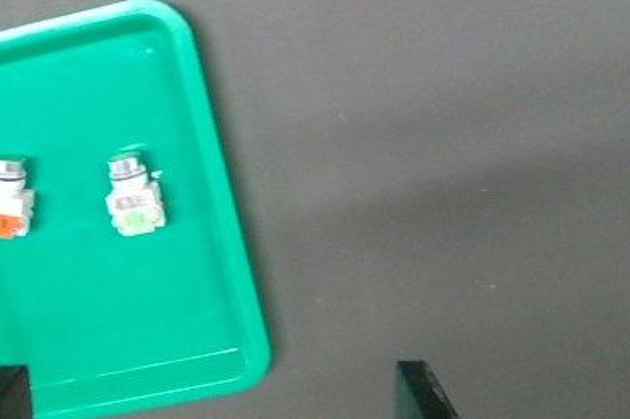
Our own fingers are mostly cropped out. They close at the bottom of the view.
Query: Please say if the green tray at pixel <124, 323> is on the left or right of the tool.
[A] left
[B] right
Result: A
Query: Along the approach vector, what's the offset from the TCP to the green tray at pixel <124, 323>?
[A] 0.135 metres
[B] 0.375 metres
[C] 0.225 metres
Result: B
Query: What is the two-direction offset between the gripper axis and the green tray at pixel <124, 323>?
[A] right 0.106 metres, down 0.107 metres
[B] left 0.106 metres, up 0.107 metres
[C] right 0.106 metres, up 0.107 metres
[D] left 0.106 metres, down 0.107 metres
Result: D
